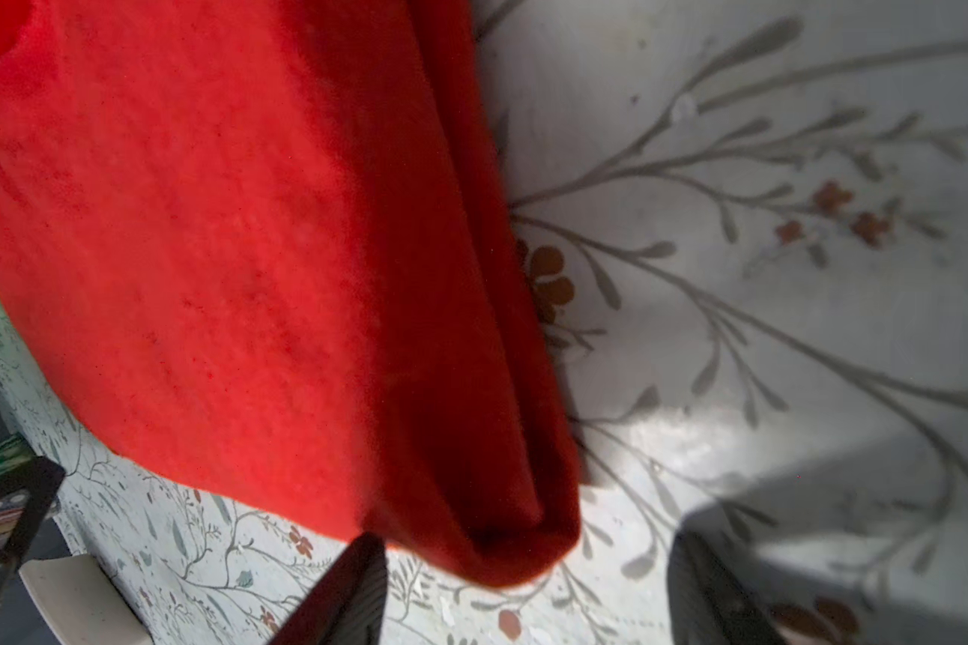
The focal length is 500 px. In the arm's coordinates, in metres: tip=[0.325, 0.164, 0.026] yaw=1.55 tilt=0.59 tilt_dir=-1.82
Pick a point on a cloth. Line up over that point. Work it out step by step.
Cloth: at (168, 28)
Going straight down, the gripper lands at: (530, 558)
Offset right in the image ≈ -0.068 m
Offset up in the image ≈ 0.089 m
Image right, in the arm's axes = (cos(yaw), sin(yaw)) = (cos(1.55), sin(1.55)) = (0.021, 1.000)
Image up, in the arm's axes = (-sin(yaw), cos(yaw)) = (-1.000, 0.021)
Move = offset right × image right + offset up × image up = -0.068 × (0.021, 1.000) + 0.089 × (-1.000, 0.021) = (-0.090, -0.066) m
New position = tip + move = (0.325, 0.164) + (-0.090, -0.066) = (0.235, 0.098) m
Distance to move = √((-0.090)² + (-0.066)²) = 0.112 m
Lined up already (within 0.02 m)? 0.112 ≥ 0.02, so no
